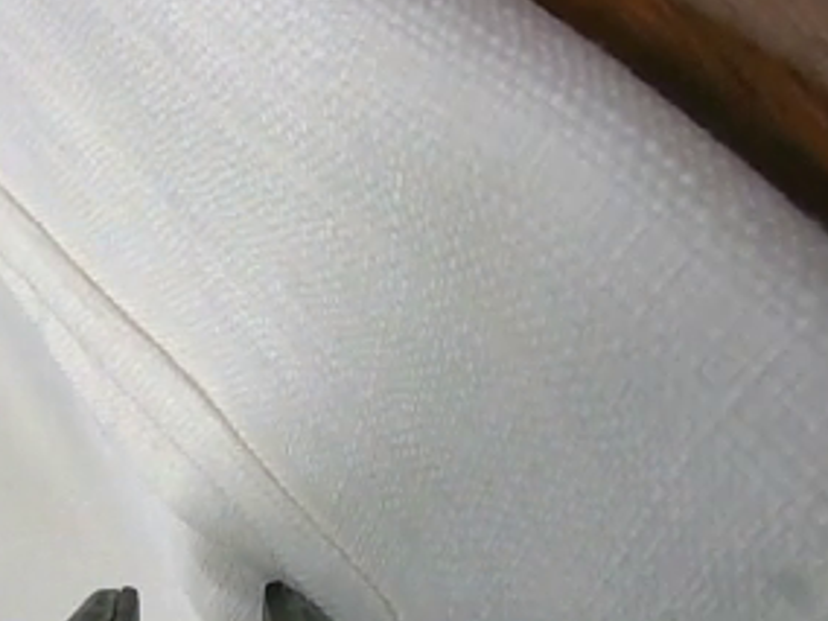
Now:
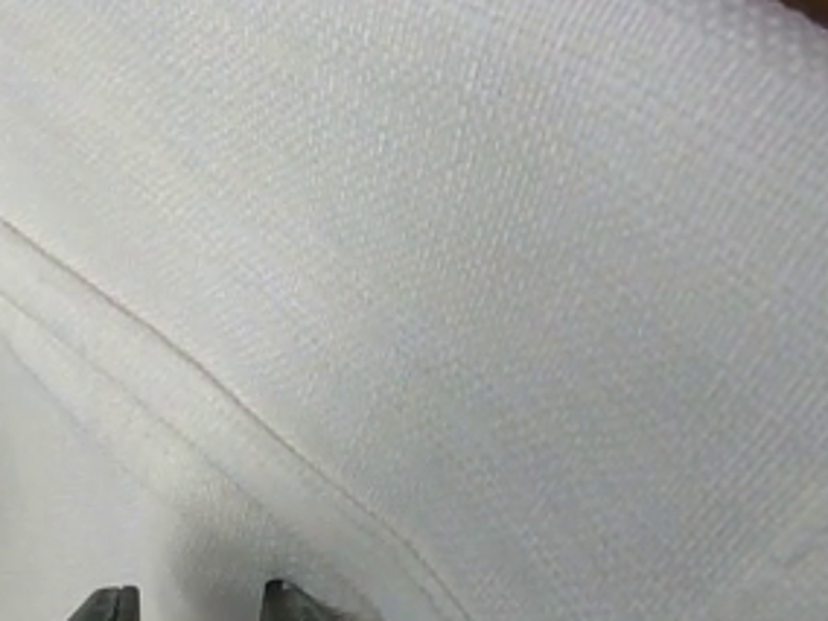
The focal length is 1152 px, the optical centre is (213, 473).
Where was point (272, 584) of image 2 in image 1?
on the gripper
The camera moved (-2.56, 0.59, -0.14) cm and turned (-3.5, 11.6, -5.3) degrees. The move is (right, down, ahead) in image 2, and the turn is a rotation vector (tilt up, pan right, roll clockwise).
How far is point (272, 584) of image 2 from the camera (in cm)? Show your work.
Same point in image 1: it moves with the camera, so can't triangulate
Depth ≈ 13.9 cm
